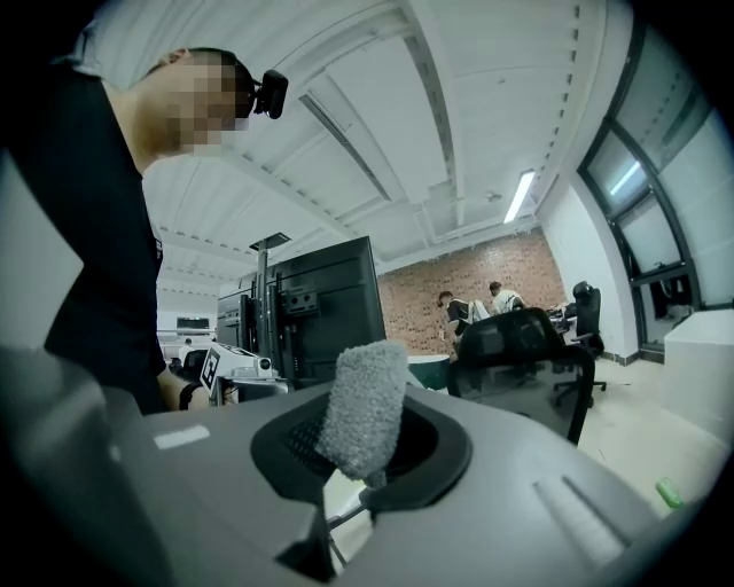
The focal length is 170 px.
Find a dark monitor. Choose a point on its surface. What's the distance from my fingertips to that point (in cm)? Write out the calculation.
Where the fingertips would meet: pixel (358, 374), depth: about 10.7 cm
Dark monitor: pixel (327, 300), depth: about 82.9 cm
Forward = object depth - fingertip depth = 82.9 - 10.7 = 72.2 cm
Right of the fingertips: about -19.7 cm
Down from the fingertips: about -1.8 cm
Distance = sqrt(forward^2 + right^2 + down^2) = sqrt(72.2^2 + (-19.7)^2 + (-1.8)^2) = 74.9 cm
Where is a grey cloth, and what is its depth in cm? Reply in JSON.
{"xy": [360, 431], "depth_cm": 6.7}
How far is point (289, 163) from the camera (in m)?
1.45
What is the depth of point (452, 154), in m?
1.50
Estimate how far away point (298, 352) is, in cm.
80.1
